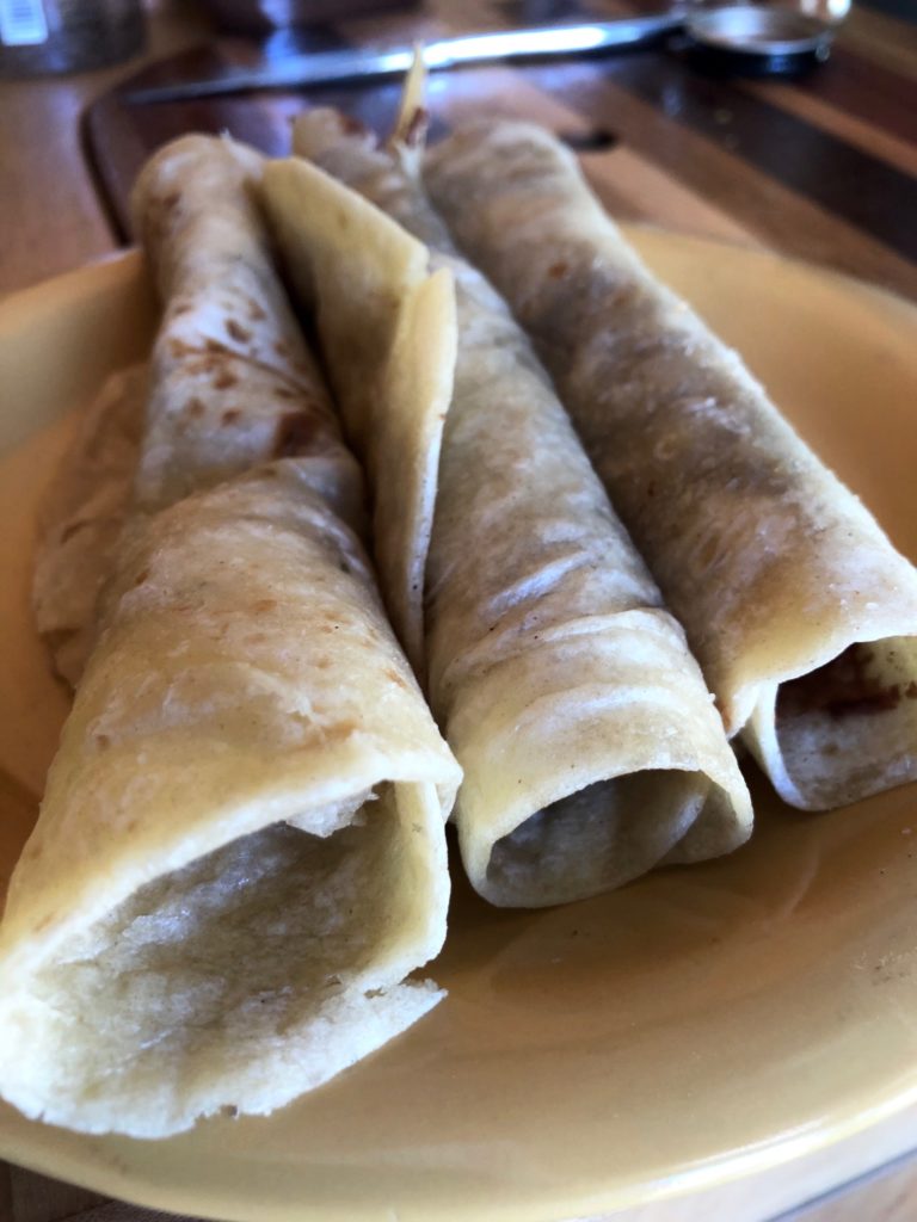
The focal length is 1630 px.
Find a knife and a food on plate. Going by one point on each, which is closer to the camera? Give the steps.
Knife: pixel (434, 55), depth ≈ 51.1 cm
Food on plate: pixel (528, 593), depth ≈ 22.1 cm
Comparison: 22.1 < 51.1
Closer: food on plate
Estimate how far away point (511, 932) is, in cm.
20.9
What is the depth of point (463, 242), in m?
0.317
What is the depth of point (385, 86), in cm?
48.8
